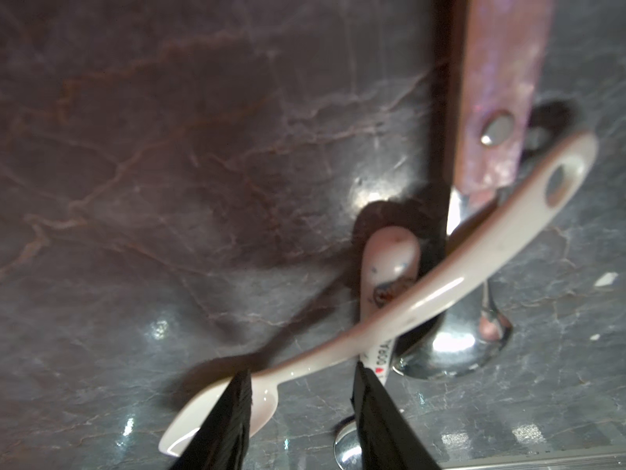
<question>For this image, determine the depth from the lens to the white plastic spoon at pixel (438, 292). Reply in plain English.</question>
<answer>6.6 cm.</answer>
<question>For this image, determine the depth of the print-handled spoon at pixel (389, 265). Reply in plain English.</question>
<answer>7.0 cm.</answer>
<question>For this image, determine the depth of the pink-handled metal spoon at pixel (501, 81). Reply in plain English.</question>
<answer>4.6 cm.</answer>
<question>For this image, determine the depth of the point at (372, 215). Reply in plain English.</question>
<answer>7.4 cm.</answer>
